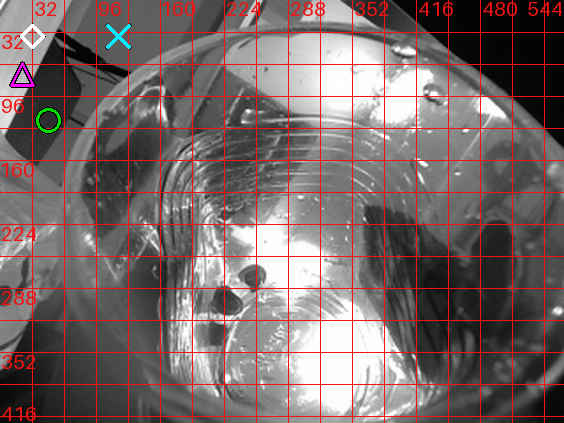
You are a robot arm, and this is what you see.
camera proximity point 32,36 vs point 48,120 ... point 32,36
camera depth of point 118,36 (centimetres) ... 152.0
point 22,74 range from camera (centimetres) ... 37.4
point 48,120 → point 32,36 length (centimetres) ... 77.0
